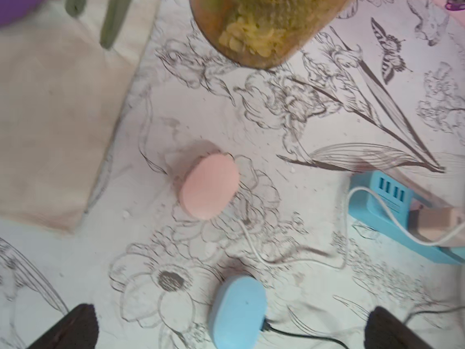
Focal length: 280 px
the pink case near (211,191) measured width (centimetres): 4.3
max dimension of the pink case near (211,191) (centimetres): 6.1
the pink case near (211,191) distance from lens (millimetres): 239
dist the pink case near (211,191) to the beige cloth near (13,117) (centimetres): 16.2
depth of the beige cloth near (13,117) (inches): 8.3
